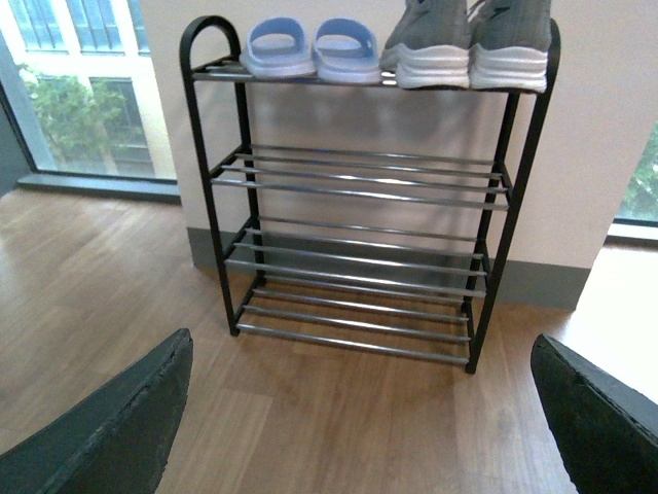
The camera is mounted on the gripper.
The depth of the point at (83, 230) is 48.2 inches.
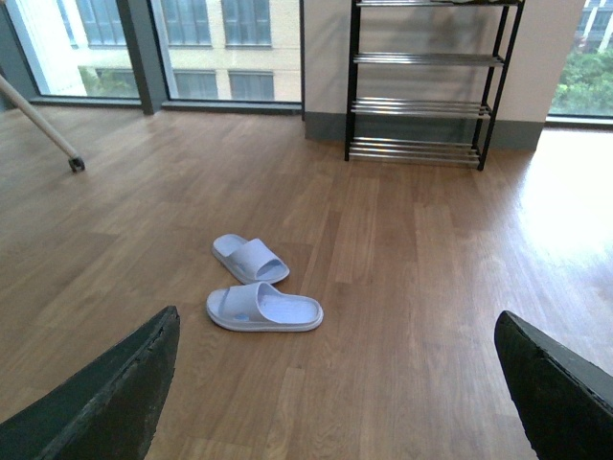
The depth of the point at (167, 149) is 63.7 inches.
